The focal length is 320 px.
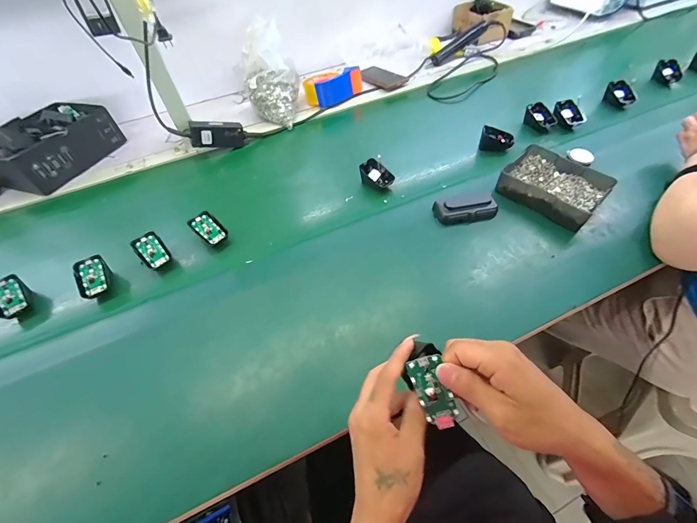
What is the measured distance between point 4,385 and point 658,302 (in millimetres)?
1044

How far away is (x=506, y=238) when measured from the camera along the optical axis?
54.3 centimetres

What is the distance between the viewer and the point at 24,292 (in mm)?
525

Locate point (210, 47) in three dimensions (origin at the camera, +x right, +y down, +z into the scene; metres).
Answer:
(-0.404, -0.625, 0.940)

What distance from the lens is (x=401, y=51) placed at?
1.09 metres

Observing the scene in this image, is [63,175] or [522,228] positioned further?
[63,175]

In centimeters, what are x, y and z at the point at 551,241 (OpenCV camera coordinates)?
(34.2, -3.3, 54.1)

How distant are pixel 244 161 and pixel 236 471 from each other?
61.1 centimetres

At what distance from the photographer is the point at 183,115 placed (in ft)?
2.35

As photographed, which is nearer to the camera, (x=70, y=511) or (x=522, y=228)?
(x=70, y=511)

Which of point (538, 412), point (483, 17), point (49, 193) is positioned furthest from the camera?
point (483, 17)

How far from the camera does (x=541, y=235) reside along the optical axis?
0.55 m

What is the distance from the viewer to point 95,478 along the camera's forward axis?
1.193ft

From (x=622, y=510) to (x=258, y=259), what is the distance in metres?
0.52

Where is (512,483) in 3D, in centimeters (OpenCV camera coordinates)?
(23.9, 32.3, 46.7)

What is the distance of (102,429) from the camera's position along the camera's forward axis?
39.4 cm

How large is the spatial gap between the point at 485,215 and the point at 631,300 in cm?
35.6

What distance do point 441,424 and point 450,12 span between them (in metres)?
1.41

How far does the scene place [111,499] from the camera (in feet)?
1.16

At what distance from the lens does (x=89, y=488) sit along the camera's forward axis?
1.175ft

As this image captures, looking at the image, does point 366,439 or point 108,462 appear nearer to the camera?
point 366,439

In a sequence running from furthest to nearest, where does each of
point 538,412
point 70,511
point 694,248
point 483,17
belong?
point 483,17, point 694,248, point 70,511, point 538,412

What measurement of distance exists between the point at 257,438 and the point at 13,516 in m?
0.26
